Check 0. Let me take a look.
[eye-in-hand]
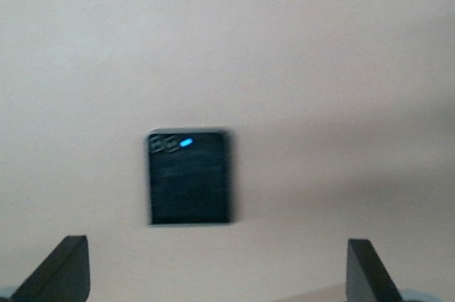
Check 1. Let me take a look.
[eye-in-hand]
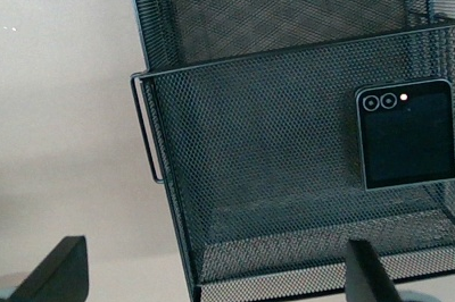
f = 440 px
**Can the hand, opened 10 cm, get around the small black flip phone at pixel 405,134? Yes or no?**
Yes.

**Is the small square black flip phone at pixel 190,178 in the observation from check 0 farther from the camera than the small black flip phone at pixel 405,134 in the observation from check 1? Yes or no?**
Yes.

